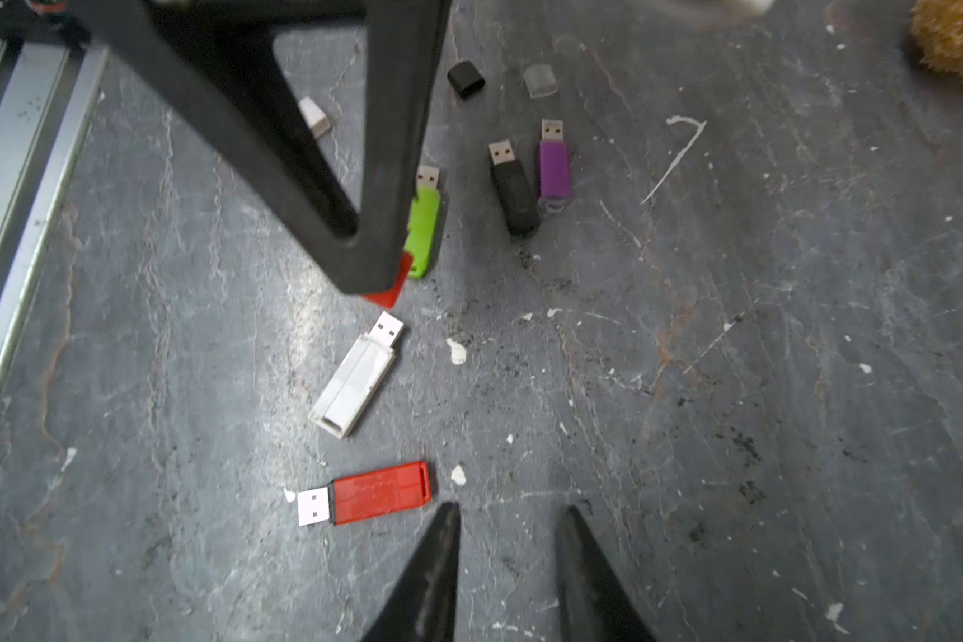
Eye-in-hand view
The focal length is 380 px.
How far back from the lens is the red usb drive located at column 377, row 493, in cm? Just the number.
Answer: 16.1
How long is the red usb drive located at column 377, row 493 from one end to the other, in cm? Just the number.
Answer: 5.6
